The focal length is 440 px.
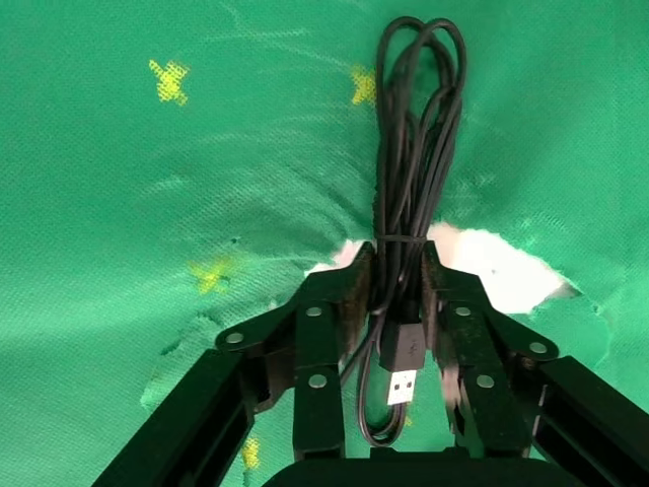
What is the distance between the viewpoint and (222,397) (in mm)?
88

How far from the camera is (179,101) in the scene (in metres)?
0.16

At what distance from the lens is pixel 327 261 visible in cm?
16.3

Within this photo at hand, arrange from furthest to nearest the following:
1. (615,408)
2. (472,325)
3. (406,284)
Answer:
(406,284) > (472,325) > (615,408)

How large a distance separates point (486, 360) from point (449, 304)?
0.02 metres

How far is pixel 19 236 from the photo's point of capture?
0.534 ft

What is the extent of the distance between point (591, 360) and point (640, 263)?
1.72 inches

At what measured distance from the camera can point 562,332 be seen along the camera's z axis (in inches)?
6.58

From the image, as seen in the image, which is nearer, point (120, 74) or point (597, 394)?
point (597, 394)

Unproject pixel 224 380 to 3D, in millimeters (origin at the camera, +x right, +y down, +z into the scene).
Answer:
(-19, 27, 89)

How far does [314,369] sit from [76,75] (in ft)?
0.43

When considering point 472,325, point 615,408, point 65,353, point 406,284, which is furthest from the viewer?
point 65,353

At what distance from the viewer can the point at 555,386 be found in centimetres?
8.3

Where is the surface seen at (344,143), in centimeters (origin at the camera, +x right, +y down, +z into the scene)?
(0.7, -3.5, 15.7)

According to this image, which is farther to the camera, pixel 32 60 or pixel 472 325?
pixel 32 60

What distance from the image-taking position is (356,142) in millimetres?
157

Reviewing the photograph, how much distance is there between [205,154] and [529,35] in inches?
4.82

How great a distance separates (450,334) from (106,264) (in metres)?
0.12

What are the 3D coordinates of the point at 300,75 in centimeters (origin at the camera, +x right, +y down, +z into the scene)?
(-0.8, -5.8, 15.4)

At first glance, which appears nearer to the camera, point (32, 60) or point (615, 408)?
point (615, 408)

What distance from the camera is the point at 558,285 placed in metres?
0.17

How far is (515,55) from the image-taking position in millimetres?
153

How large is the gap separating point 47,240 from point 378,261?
11.6 centimetres
